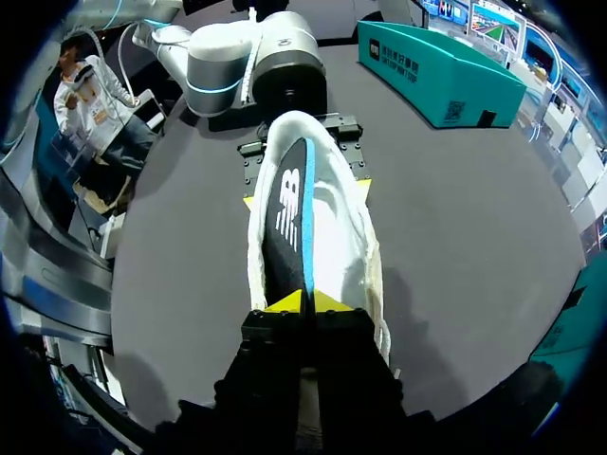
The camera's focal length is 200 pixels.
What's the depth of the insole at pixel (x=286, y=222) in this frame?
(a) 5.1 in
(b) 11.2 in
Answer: a
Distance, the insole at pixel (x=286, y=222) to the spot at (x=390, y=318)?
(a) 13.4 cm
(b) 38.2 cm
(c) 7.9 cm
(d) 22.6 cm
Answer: a
